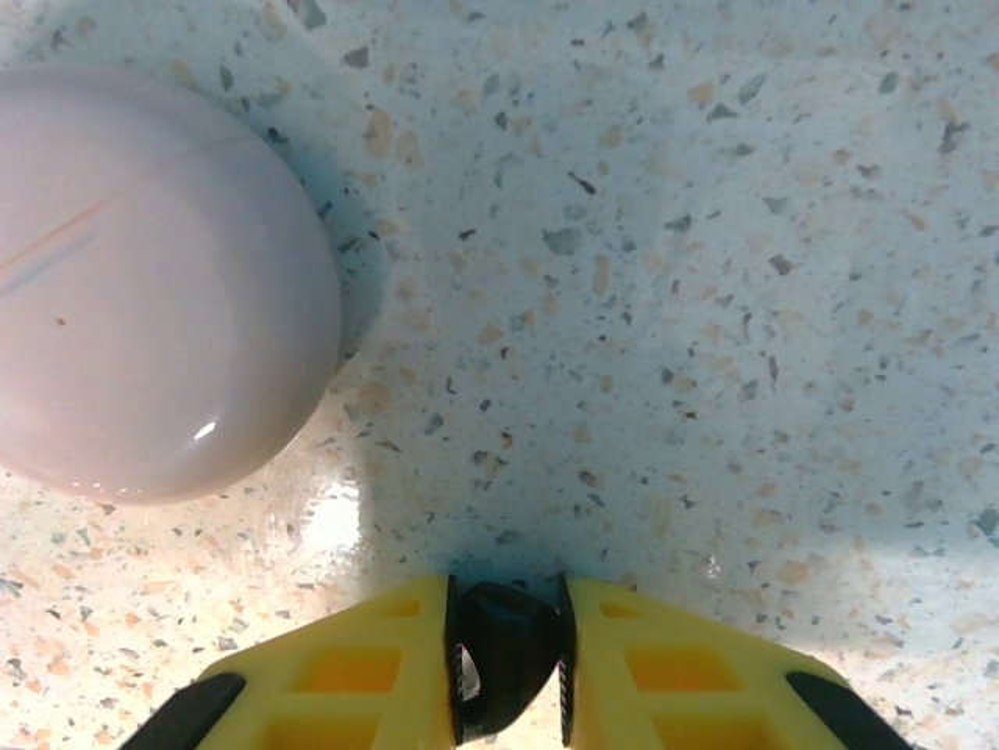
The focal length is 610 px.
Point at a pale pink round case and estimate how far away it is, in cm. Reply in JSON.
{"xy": [172, 288], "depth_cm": 6.1}
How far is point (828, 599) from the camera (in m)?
0.090
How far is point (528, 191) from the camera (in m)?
0.075
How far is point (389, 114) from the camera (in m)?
0.073
